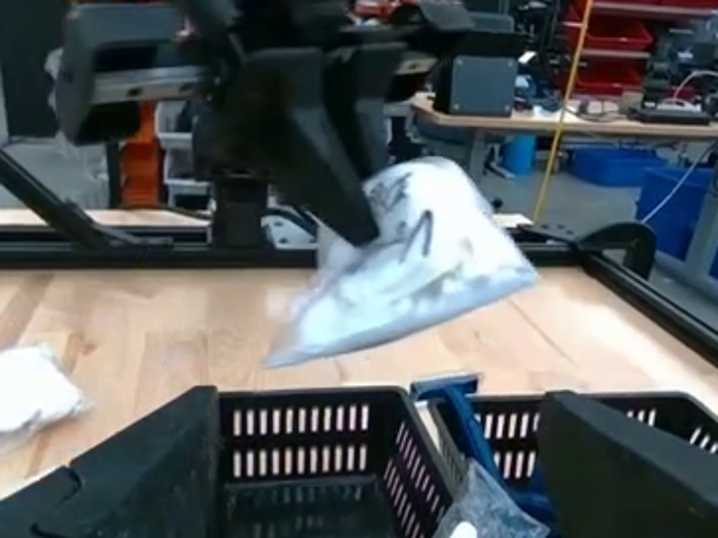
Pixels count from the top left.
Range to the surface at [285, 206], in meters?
0.663 meters
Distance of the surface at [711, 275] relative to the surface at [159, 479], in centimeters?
346.5 centimeters
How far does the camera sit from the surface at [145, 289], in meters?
0.564 meters
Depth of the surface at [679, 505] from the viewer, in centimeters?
7.1 centimeters
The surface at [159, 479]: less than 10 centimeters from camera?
yes
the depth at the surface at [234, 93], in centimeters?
23.4 centimeters
